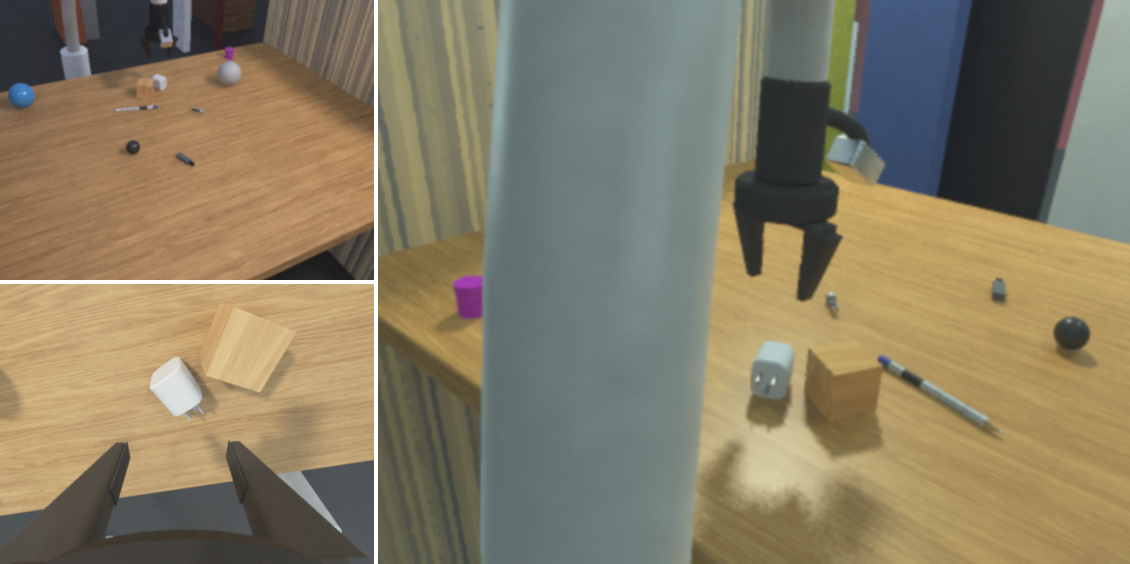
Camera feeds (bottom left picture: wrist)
distance camera the charger @ <176, 388>
(Unit: mm) Number only. -> 149
Which is closer: the block @ <243, 348>, the spot at <143, 516>? -> block @ <243, 348>
What's the distance from my viewpoint to the spot at <240, 391> (mm)? Number only. -> 196
For this image, determine the depth of the spot at <246, 494>. (Unit: mm) Number only. -> 78
